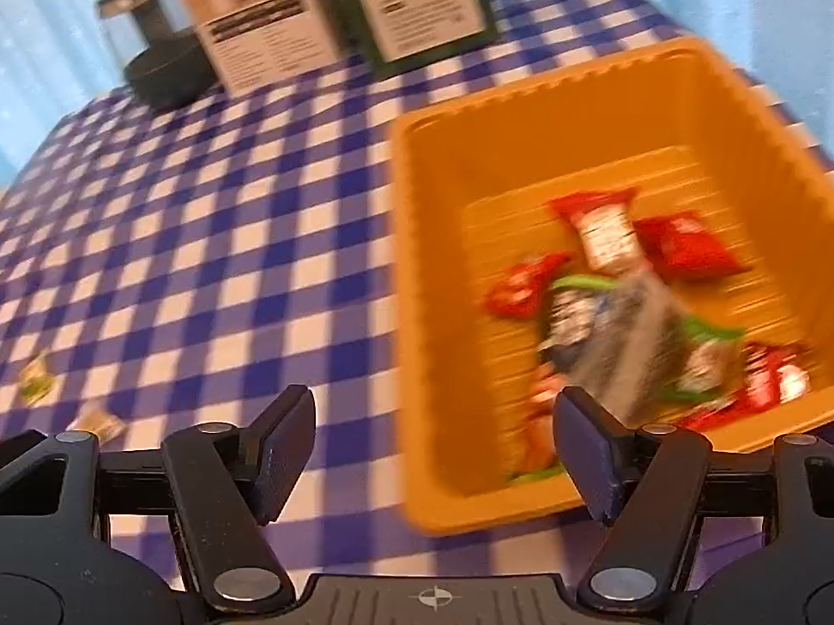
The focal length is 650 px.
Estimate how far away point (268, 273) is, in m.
0.44
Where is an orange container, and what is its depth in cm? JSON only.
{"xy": [667, 123], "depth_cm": 39.9}
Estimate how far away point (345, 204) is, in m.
0.47
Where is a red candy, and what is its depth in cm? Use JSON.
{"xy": [514, 297], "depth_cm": 34.0}
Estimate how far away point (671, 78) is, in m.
0.39
